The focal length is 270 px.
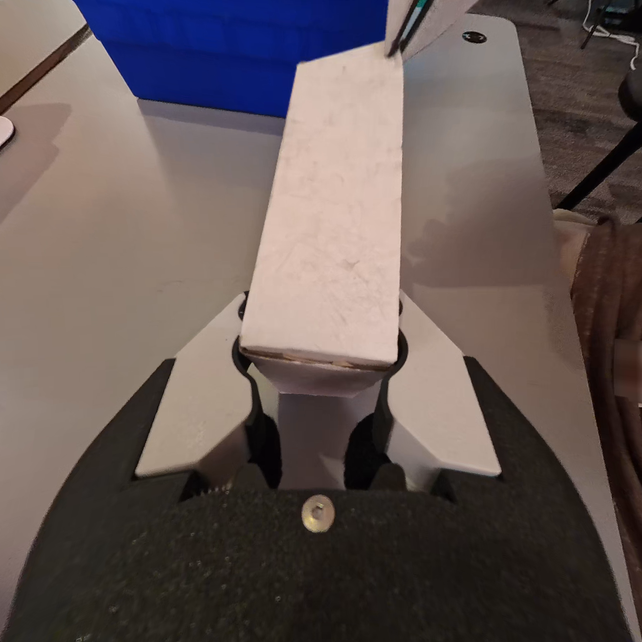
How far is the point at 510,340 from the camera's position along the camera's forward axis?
0.671 feet

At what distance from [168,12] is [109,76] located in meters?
0.157

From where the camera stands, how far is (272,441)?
17.3cm

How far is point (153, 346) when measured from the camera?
0.197 meters

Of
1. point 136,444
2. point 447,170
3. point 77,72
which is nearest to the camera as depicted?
point 136,444

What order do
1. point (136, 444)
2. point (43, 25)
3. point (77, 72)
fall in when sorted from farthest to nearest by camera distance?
1. point (43, 25)
2. point (77, 72)
3. point (136, 444)

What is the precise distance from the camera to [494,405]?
75 millimetres

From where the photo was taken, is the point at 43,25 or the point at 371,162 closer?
the point at 371,162

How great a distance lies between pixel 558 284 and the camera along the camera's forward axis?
0.226 metres

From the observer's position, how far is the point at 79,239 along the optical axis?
234mm

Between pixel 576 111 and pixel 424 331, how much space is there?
2.229m

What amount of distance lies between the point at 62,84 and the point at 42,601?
1.636ft

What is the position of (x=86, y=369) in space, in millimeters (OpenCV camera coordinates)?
(-160, 34, 189)

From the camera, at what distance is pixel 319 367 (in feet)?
0.314

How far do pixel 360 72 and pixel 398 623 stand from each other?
18.5 cm

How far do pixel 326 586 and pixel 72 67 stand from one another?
21.68 inches

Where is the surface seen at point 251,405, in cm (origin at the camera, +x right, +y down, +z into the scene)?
(-1.9, 2.3, 7.4)

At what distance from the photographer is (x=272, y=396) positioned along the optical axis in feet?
0.604

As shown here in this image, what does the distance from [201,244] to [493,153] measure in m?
0.315

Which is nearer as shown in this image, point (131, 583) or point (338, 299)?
point (131, 583)

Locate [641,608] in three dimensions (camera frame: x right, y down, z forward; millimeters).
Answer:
(212, 190, 178)

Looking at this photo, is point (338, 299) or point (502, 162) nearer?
point (338, 299)

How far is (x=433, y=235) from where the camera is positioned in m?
0.245
